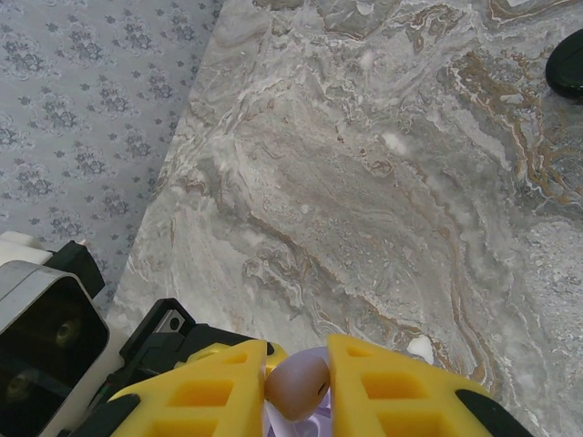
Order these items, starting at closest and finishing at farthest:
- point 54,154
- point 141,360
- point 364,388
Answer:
1. point 364,388
2. point 141,360
3. point 54,154

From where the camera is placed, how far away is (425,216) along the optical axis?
29.4 cm

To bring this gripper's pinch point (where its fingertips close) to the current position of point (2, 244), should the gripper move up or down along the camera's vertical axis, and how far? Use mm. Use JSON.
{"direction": "up", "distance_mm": 26}

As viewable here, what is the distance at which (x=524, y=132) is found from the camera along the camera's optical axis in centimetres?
26.0

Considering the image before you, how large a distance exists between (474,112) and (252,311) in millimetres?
293

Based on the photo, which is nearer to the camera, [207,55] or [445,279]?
[445,279]

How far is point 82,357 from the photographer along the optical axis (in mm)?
123

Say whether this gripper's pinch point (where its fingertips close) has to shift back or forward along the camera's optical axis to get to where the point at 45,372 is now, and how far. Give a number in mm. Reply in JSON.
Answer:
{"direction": "forward", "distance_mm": 17}

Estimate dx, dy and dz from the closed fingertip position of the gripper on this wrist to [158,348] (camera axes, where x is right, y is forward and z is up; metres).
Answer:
(-0.058, 0.057, -0.020)

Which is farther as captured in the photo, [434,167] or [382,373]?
[434,167]

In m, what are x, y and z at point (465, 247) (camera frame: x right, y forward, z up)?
(0.130, 0.268, -0.021)

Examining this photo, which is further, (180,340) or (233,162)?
(233,162)

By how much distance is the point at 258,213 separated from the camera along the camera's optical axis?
17.04 inches

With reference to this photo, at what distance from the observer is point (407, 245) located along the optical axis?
29.9cm

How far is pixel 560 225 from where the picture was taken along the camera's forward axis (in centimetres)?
23.2

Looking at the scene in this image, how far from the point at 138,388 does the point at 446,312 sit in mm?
249

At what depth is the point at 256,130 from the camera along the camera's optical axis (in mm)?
475

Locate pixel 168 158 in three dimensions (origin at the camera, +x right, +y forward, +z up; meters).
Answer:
(-0.217, 0.623, 0.105)

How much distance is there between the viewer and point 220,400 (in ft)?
0.233

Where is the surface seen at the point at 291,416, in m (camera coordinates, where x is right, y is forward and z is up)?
(0.000, 0.084, -0.047)

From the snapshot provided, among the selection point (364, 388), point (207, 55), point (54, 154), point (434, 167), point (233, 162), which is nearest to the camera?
point (364, 388)

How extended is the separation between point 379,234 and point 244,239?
182 mm

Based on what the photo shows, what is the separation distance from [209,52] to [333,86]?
0.323 m

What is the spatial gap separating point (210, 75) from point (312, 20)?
217mm

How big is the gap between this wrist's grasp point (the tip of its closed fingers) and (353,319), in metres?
0.234

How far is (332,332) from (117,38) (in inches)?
22.77

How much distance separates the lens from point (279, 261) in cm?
39.0
